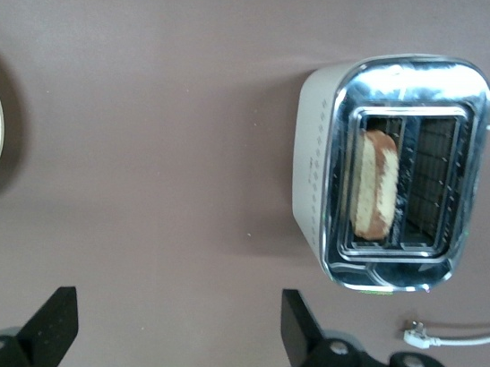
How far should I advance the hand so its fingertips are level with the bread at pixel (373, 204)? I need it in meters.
Something like 0.188 m.

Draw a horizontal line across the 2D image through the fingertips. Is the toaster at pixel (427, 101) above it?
Yes.

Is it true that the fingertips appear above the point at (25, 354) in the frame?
Yes.

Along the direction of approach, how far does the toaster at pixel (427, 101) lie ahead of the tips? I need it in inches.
6.9 in ahead.

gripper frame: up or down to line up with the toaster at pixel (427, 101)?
It's up in the gripper's frame.

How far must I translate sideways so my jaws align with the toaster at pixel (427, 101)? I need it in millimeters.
Approximately 225 mm to the right.

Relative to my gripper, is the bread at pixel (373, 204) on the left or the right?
Should be right.

